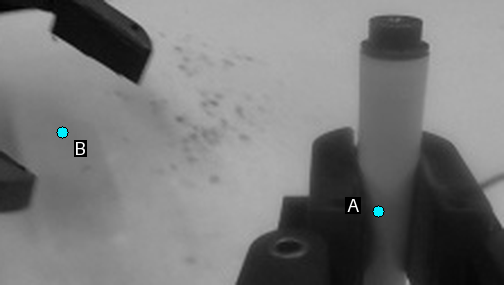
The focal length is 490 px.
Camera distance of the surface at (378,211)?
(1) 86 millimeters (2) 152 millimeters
1

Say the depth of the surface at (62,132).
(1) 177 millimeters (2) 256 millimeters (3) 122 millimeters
2

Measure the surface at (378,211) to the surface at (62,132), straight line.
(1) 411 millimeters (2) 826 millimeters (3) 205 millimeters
3

